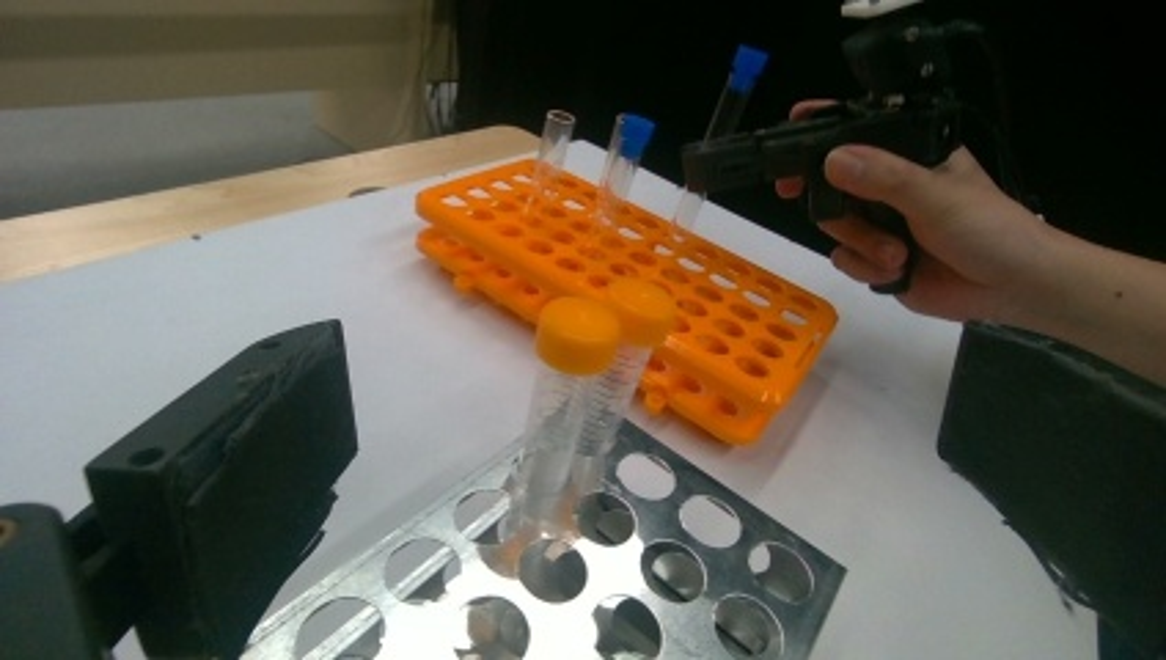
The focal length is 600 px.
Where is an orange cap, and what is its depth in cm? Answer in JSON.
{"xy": [576, 334], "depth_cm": 14.8}
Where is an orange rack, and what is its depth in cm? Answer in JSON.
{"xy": [521, 243], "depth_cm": 33.9}
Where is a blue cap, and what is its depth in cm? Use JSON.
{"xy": [752, 61], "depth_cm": 31.3}
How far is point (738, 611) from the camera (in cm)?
16.2
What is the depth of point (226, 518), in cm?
6.3
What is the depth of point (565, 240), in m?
0.36
